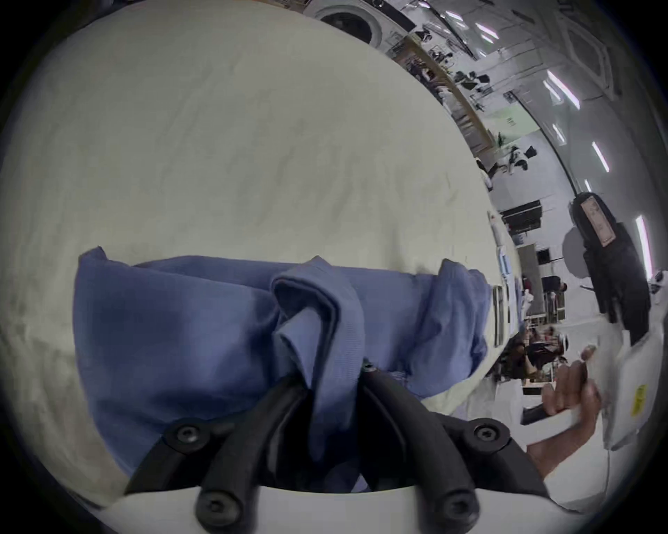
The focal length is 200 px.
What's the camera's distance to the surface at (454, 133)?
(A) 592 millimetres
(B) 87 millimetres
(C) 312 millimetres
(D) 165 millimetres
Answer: (A)
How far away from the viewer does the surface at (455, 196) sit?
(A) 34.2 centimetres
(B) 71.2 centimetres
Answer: (A)
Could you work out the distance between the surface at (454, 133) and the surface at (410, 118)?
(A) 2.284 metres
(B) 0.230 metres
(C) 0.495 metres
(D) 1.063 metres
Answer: (C)
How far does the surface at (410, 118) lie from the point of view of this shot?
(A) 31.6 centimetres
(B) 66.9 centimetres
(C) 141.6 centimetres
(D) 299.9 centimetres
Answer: (A)
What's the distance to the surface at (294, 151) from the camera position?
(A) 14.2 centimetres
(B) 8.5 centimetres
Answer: (A)
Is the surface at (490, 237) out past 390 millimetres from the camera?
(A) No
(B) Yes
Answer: (B)
